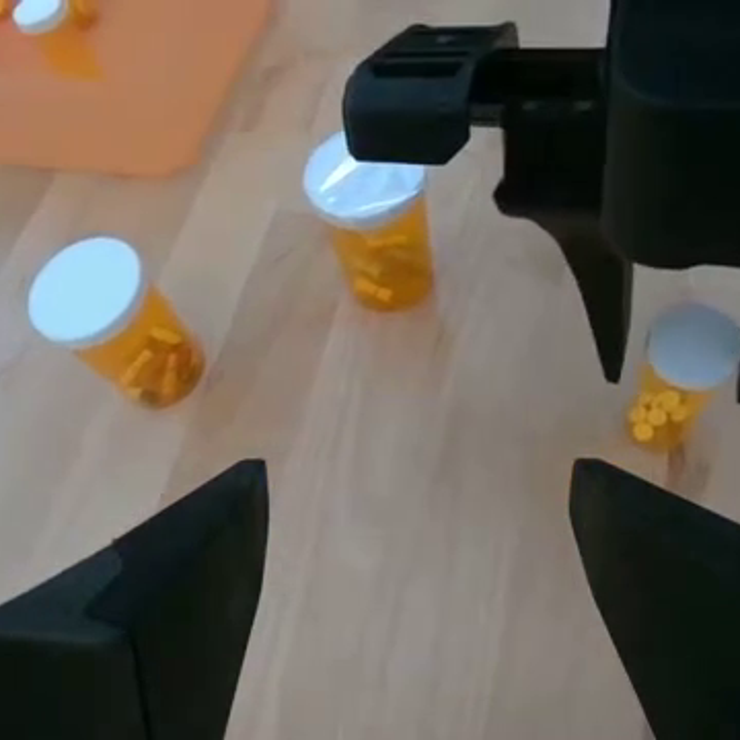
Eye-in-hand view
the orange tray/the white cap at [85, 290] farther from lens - The orange tray
